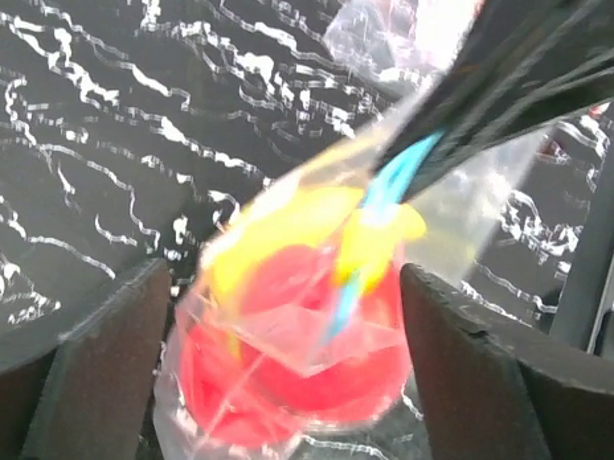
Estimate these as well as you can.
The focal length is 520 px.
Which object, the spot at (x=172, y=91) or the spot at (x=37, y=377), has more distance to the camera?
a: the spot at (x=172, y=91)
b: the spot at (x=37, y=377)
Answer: a
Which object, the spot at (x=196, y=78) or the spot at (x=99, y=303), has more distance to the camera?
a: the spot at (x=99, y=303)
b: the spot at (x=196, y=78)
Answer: b
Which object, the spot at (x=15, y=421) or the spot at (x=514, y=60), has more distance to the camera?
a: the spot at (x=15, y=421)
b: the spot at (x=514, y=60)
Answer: b
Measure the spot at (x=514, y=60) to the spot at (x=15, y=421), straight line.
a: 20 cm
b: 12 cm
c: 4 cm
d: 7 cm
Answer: b
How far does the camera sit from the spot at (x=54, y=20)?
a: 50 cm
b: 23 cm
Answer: a
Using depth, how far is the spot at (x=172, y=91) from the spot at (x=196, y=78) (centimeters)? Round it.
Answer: 3 cm
